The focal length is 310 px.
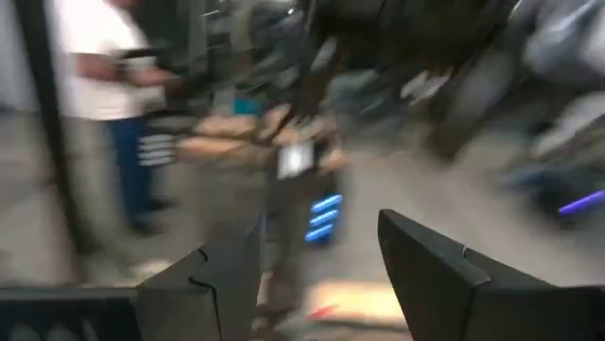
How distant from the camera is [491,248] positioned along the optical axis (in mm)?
2657

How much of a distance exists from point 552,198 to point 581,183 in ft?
0.91

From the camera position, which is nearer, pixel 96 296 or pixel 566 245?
pixel 96 296

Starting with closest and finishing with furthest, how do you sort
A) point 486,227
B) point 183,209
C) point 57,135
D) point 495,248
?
point 57,135
point 183,209
point 495,248
point 486,227

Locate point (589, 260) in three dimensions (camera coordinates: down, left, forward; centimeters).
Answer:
(79.9, -255.3, 269.9)

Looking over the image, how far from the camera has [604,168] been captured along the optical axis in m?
2.97

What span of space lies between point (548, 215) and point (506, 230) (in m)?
0.60

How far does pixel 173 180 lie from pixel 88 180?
0.69 metres

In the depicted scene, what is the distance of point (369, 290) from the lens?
810 millimetres

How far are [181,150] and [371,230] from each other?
1.76m

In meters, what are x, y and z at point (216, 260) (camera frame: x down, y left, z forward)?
(0.020, 0.018, 0.067)

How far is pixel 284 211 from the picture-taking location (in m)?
0.50

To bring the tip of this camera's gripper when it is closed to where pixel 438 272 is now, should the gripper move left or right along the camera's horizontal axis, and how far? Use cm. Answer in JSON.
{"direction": "right", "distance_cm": 2.2}

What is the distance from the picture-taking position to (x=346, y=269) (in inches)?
86.27

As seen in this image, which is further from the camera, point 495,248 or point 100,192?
point 495,248

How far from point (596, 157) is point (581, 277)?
1186 mm

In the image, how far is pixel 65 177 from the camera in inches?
18.74

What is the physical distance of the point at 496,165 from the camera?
14.065 ft

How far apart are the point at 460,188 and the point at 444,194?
423mm

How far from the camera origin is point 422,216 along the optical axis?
3.01m

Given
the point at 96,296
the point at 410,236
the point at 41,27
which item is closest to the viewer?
the point at 96,296

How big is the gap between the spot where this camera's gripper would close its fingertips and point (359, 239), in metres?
2.53

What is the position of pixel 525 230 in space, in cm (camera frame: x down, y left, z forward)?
(60.6, -222.6, 302.7)

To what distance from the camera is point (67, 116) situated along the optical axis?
0.47m

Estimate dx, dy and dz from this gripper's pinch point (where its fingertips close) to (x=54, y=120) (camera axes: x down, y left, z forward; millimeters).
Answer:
(-90, 374, 340)

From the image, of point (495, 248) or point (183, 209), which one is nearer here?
point (183, 209)

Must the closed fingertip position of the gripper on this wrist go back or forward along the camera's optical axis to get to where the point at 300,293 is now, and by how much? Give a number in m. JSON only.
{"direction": "forward", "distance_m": 0.488}
